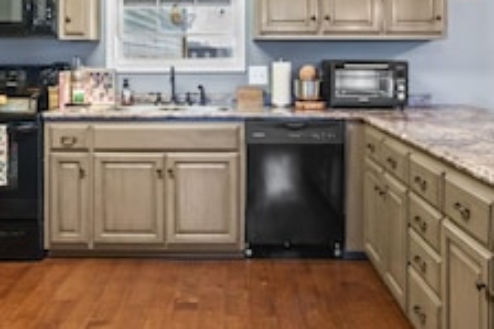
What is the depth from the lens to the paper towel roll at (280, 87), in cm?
454.3
